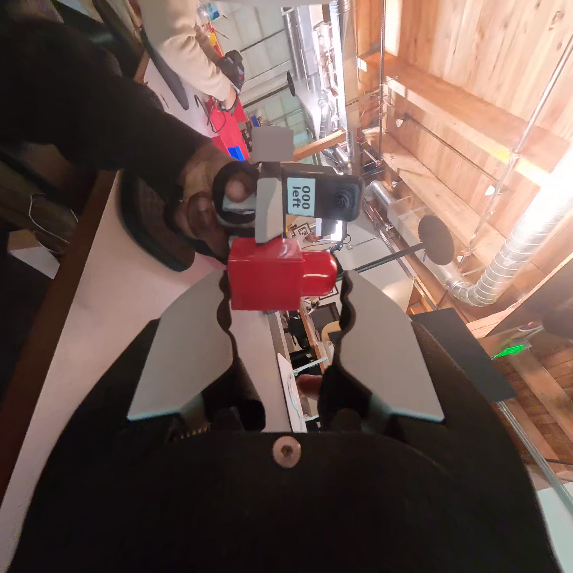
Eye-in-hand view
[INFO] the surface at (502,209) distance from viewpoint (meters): 3.04
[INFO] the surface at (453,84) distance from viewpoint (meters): 3.06
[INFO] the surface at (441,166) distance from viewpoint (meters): 3.83
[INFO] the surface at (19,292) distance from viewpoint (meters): 0.19
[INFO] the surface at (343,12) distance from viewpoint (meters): 3.43
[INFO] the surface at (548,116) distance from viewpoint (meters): 2.22
